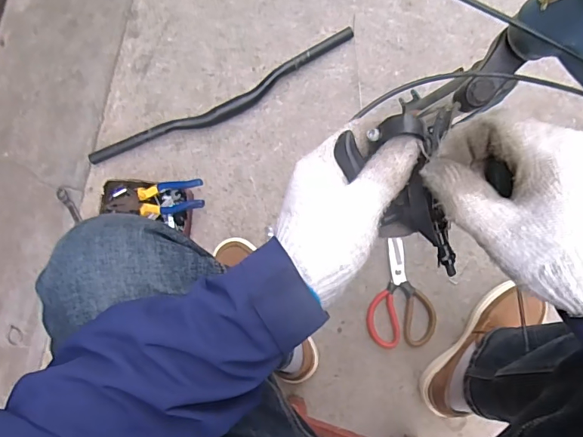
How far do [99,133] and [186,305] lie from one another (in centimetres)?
68.4

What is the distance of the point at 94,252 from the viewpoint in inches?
13.26

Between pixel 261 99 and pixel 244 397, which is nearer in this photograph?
pixel 244 397

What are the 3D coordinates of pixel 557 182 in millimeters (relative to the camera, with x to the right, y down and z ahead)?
(142, -19, 234)

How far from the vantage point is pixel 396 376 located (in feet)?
2.58

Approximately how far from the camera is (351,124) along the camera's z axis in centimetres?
32.5

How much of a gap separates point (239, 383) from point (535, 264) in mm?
200

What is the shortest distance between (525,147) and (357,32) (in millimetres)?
701

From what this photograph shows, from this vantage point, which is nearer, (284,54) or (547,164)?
(547,164)

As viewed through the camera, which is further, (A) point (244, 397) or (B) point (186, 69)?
(B) point (186, 69)

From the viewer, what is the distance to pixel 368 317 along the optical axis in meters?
0.80

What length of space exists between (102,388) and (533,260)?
0.27m

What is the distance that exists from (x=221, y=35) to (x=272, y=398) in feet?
2.33

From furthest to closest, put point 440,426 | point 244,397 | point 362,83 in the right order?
point 362,83
point 440,426
point 244,397

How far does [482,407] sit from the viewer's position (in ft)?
2.00

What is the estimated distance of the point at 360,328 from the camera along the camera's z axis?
2.626ft

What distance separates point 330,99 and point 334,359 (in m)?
0.49

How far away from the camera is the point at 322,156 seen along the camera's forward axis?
316 mm

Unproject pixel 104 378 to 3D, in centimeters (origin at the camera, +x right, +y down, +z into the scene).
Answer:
(-11.7, 10.1, 27.8)

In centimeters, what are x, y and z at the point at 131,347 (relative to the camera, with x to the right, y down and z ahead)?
(-10.2, 8.3, 28.3)

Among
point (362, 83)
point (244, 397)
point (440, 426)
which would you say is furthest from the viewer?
point (362, 83)

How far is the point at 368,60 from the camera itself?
0.86m

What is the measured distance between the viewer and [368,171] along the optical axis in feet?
0.99
